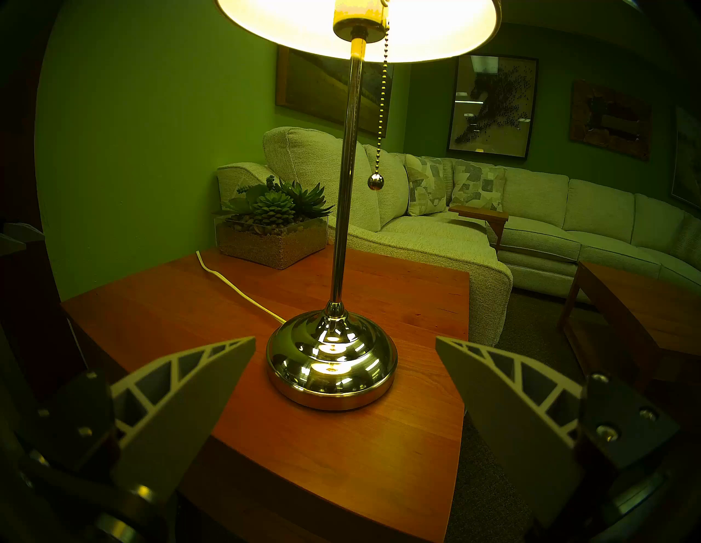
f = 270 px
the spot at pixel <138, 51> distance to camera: 54.8 cm
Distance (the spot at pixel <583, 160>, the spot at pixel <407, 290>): 284.4 cm
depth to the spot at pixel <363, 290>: 49.1 cm
